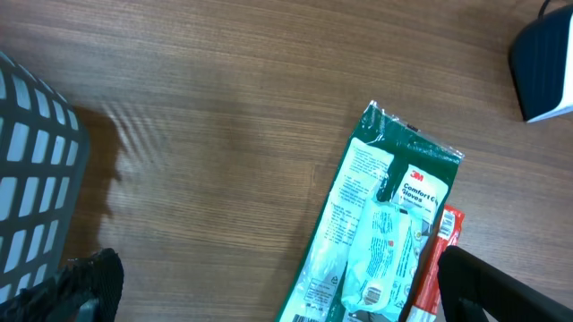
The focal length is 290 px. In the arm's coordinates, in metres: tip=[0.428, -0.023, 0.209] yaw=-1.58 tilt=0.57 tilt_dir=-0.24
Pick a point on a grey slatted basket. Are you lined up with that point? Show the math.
Grey slatted basket: at (45, 138)
Going straight down, the gripper lands at: (256, 213)
Gap right in the image ~ -0.155 m
Gap up in the image ~ 0.061 m
Image right, in the arm's axes = (cos(yaw), sin(yaw)) = (cos(-1.58), sin(-1.58)) = (-0.009, -1.000)
Image up, in the arm's axes = (-sin(yaw), cos(yaw)) = (1.000, -0.009)
Move = gap right * image right + gap up * image up = -0.155 * (-0.009, -1.000) + 0.061 * (1.000, -0.009) = (0.062, 0.154) m
Goal = tip + move = (0.428, -0.023) + (0.062, 0.154) = (0.490, 0.131) m
Length of the move = sqrt(0.062**2 + 0.154**2) = 0.166 m
Lined up (within 0.02 m)? 0.166 >= 0.02, so no
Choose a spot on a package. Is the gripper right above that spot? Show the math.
Package: at (389, 148)
Going straight down, the gripper lands at: (256, 213)
Gap right in the image ~ 0.146 m
Gap up in the image ~ 0.073 m
Image right, in the arm's axes = (cos(yaw), sin(yaw)) = (cos(-1.58), sin(-1.58)) = (-0.009, -1.000)
Image up, in the arm's axes = (-sin(yaw), cos(yaw)) = (1.000, -0.009)
Move = gap right * image right + gap up * image up = 0.146 * (-0.009, -1.000) + 0.073 * (1.000, -0.009) = (0.072, -0.147) m
Goal = tip + move = (0.428, -0.023) + (0.072, -0.147) = (0.500, -0.170) m
Length of the move = sqrt(0.072**2 + (-0.147)**2) = 0.164 m
Lined up (within 0.02 m)? 0.164 >= 0.02, so no
